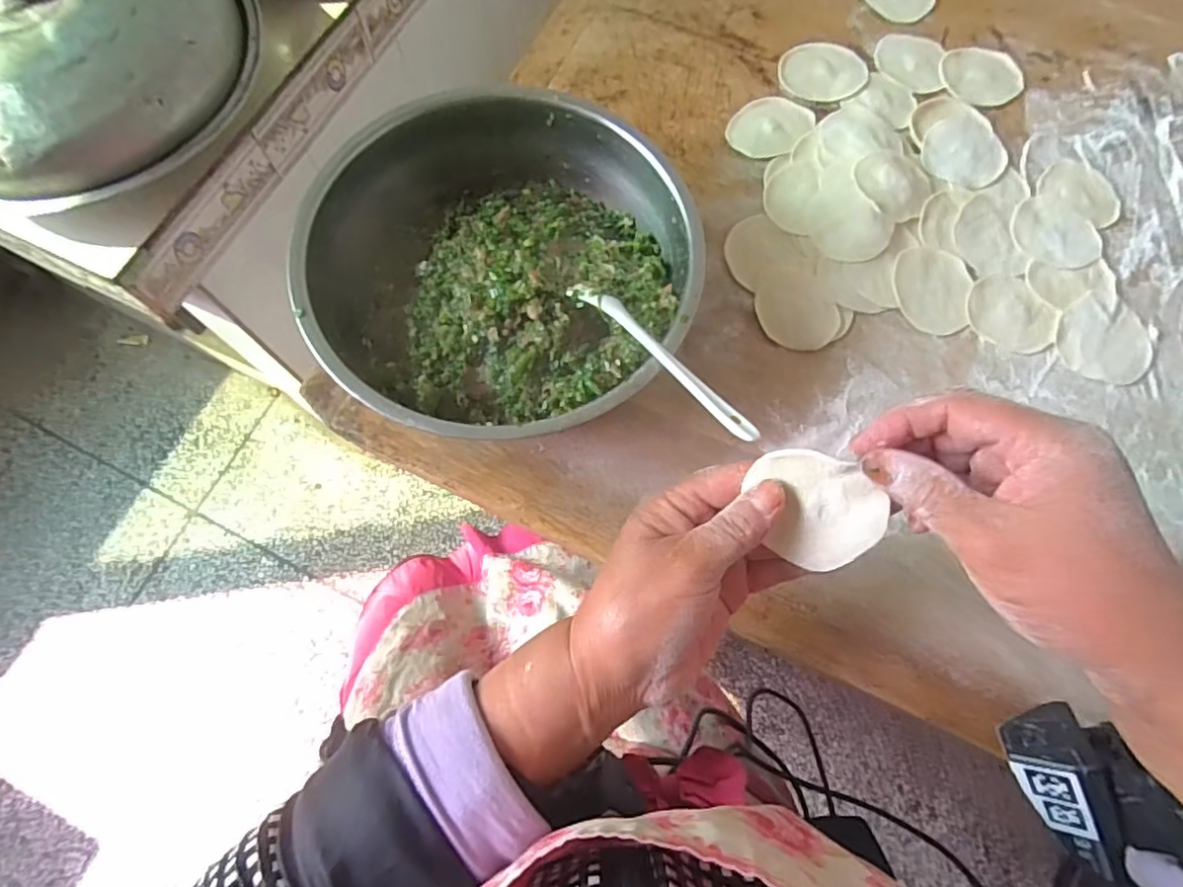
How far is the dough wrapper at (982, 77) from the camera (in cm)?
48.5
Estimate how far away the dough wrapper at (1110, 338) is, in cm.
40.9
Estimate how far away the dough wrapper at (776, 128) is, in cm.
46.5
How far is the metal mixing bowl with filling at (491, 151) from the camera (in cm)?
36.9
